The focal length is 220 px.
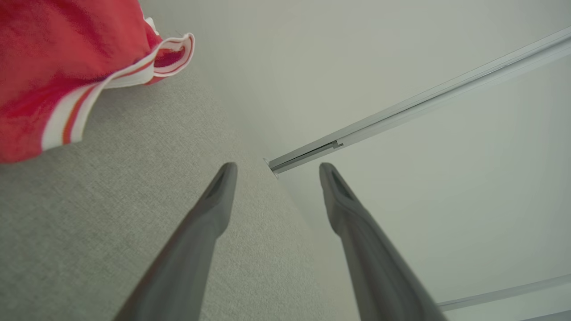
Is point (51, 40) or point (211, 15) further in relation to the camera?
point (211, 15)

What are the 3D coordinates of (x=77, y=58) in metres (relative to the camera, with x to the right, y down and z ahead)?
(-0.108, -0.051, 0.109)

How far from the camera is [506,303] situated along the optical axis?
40.51 inches

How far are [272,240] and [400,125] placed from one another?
56.9 cm

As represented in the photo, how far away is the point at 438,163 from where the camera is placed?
73.4 centimetres

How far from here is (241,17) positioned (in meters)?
0.585

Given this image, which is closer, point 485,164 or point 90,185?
point 90,185

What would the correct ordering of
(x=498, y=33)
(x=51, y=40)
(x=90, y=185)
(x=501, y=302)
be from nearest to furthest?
(x=51, y=40)
(x=90, y=185)
(x=498, y=33)
(x=501, y=302)

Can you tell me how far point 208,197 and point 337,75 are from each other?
0.632 m

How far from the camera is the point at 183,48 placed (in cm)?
21.6

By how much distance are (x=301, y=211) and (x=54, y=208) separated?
81.3cm

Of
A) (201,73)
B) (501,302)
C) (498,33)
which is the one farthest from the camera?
(501,302)

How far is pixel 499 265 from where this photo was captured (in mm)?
921

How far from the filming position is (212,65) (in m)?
0.653

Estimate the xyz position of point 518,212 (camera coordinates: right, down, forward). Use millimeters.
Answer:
(896, 219, 788)

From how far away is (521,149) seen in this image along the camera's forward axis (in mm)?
679

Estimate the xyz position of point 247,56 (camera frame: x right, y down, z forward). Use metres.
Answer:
(-0.106, -0.287, 0.631)

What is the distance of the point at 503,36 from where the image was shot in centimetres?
54.7

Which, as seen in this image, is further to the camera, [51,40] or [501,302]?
[501,302]

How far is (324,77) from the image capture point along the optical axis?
0.640 meters

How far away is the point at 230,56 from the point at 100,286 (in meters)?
0.625

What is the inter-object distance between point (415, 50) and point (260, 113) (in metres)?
0.478

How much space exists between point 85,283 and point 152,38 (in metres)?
0.181
